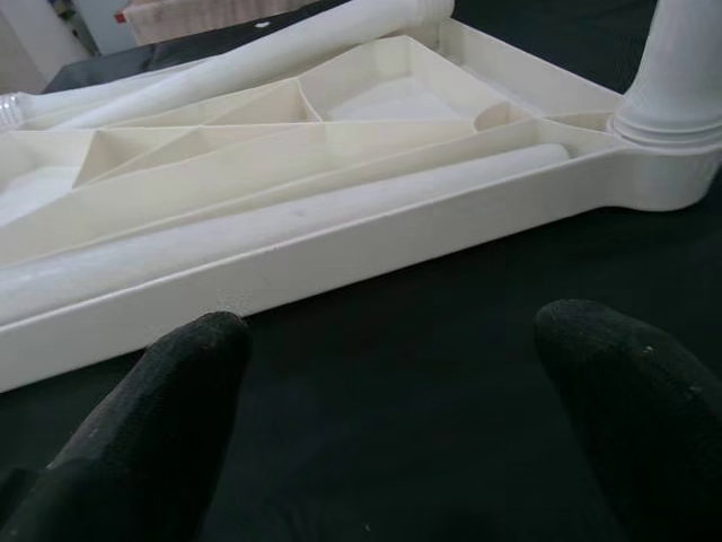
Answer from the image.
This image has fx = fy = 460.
Operator: Checking: how far is the spot at pixel (592, 425) from my camera right now? Roughly is fine.
Robot: The spot at pixel (592, 425) has a depth from the camera of 8 cm.
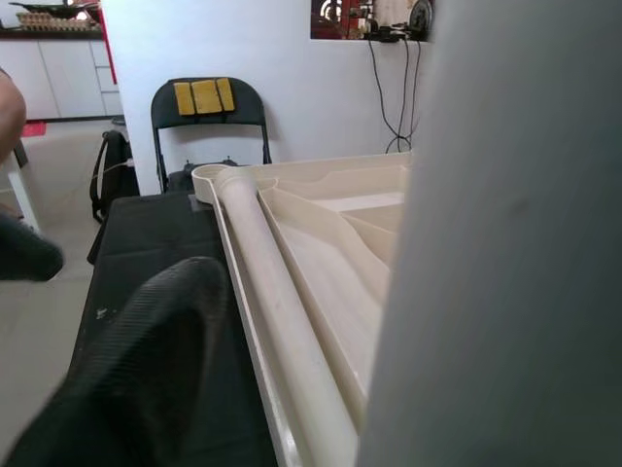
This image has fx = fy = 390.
Operator: Checking: how far is the spot at pixel (327, 339) from my camera right now? Roughly is fine.
Robot: The spot at pixel (327, 339) has a depth from the camera of 26 cm.
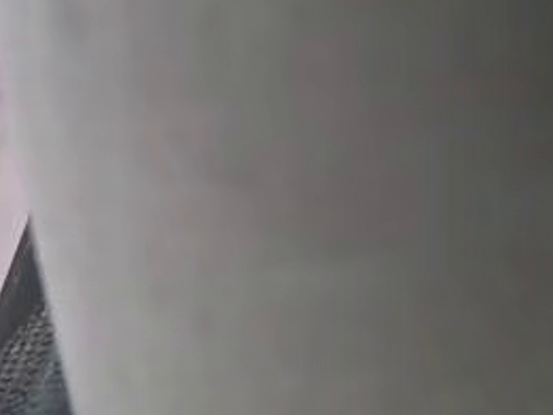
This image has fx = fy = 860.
Operator: Checking: how far is the spot at pixel (202, 26) from my camera right now? Roughly is fine.
Robot: The spot at pixel (202, 26) has a depth from the camera of 5 cm.
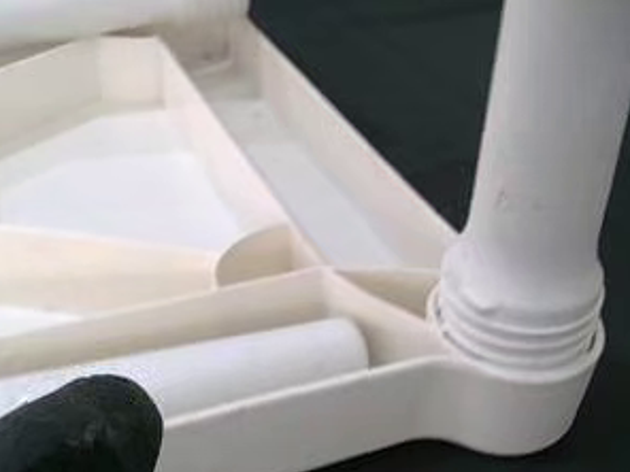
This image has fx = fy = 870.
Operator: Checking: how far is the spot at pixel (533, 292) from my camera right now? Roughly is fine.
Robot: The spot at pixel (533, 292) has a depth from the camera of 24 cm.
